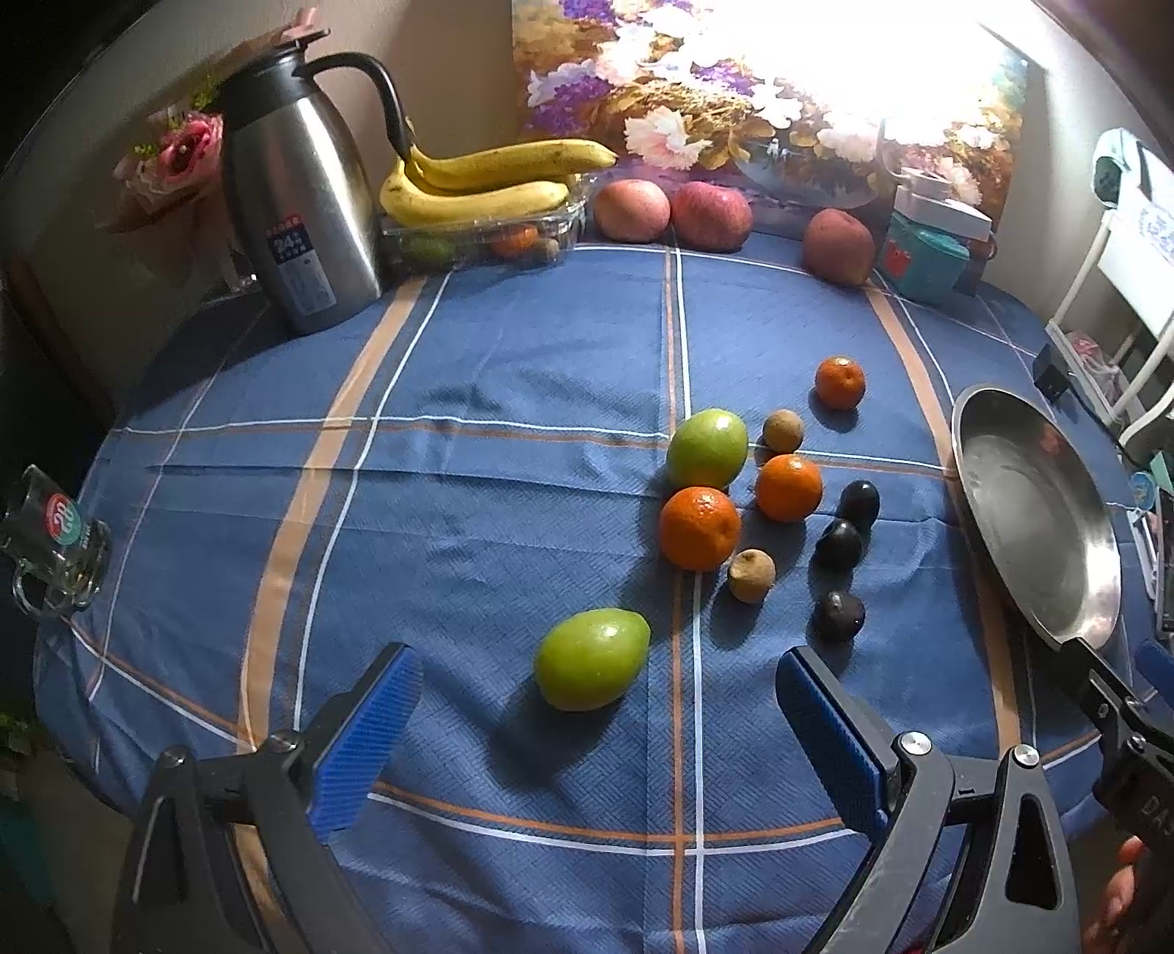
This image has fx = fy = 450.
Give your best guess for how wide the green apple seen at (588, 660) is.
Approximately 4.9 cm
